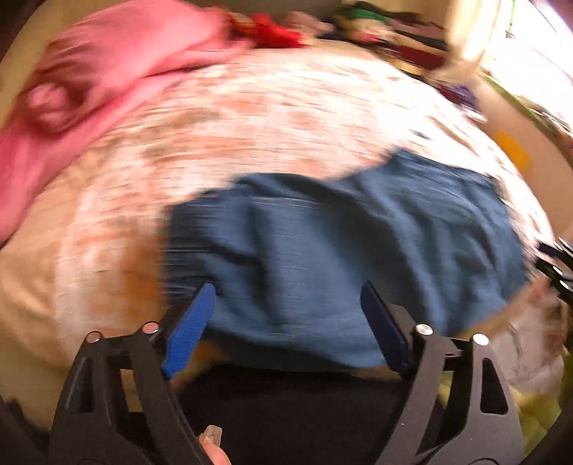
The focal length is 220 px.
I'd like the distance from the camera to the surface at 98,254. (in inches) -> Along the camera's viewing axis, the surface at 98,254 is 6.6 inches out.
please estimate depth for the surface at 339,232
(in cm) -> Measured from the camera, the surface at 339,232 is 18.1 centimetres away.
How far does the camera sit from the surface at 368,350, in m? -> The surface at 368,350 sits 0.137 metres from the camera.
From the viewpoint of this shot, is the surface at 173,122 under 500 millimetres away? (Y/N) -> Y
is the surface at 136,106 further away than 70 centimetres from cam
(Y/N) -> N
